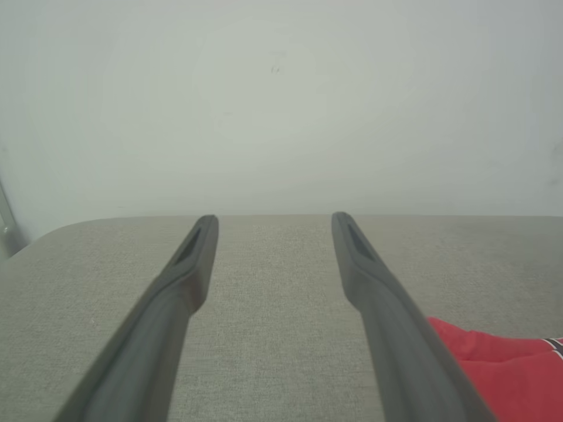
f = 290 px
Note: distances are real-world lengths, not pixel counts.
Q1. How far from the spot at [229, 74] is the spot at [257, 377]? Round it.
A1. 0.56 m

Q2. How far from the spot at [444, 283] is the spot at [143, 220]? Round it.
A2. 0.48 m

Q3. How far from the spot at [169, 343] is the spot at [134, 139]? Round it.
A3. 0.68 m

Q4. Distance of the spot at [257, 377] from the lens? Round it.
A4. 0.24 m

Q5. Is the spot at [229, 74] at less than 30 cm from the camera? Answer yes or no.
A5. No

